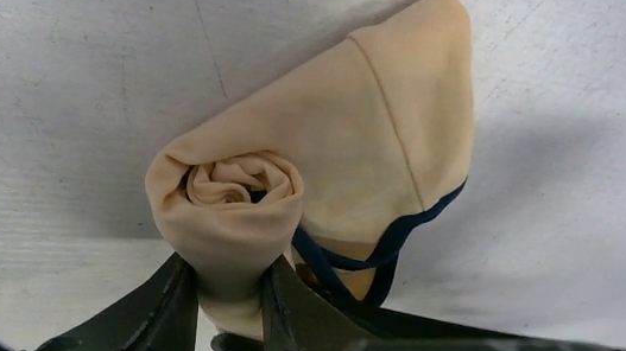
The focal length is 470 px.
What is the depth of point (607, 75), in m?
0.156
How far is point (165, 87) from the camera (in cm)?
11.4
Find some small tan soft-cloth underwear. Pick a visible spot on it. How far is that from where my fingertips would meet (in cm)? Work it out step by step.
Where the fingertips would meet: at (232, 252), depth ≈ 14.9 cm
Small tan soft-cloth underwear: at (354, 142), depth ≈ 13.3 cm
Ahead = object depth - fingertip depth = 13.3 - 14.9 = -1.6 cm
Right of the fingertips ≈ 3.5 cm
Down from the fingertips ≈ -3.3 cm
Total distance = sqrt(ahead^2 + right^2 + down^2) = sqrt((-1.6)^2 + 3.5^2 + (-3.3)^2) = 5.1 cm
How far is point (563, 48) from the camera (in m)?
0.141
